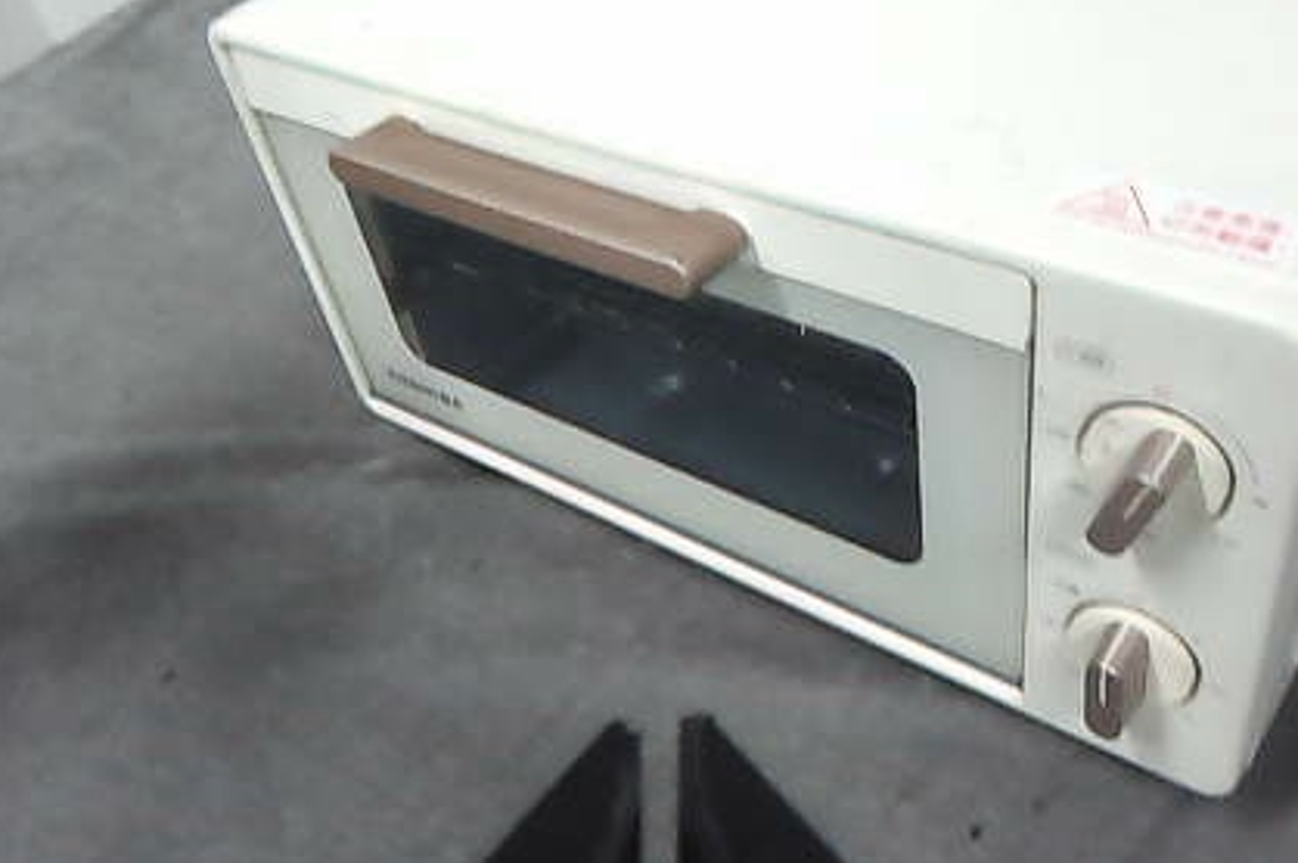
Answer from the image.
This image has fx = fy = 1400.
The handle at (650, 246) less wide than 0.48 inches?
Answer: no
